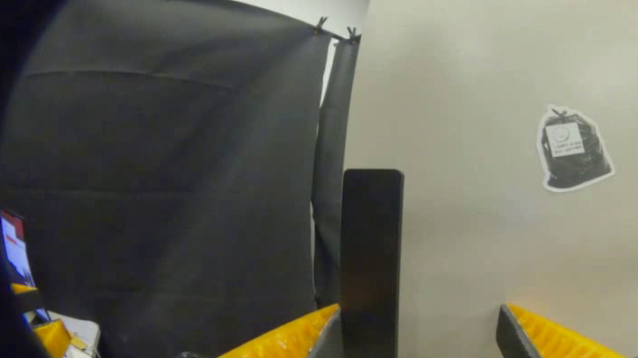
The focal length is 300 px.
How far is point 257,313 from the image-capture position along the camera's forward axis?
71.8 cm

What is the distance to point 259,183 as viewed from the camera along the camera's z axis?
2.598 ft

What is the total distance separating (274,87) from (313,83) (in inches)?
4.89

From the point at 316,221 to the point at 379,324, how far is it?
0.701 meters

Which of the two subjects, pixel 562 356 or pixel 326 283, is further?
pixel 326 283

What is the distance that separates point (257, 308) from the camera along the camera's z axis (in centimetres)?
72.1

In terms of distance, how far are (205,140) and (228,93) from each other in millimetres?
192

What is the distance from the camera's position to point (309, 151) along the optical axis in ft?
2.747

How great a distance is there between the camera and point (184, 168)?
89.7 cm

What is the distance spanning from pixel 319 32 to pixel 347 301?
3.427 ft

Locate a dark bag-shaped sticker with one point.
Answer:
(573, 148)

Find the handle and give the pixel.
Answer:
[372, 279]

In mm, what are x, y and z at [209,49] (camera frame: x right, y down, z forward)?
(-497, -583, 1028)

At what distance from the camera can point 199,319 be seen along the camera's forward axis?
72.8 cm

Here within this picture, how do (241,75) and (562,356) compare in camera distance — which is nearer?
(562,356)

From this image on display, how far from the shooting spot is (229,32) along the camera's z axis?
99.0cm

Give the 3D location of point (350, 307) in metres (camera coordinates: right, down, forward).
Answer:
(0.012, 0.074, 0.136)

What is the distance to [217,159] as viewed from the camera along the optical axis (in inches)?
33.67

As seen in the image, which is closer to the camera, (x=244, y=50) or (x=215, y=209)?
(x=215, y=209)

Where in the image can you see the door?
(564,229)
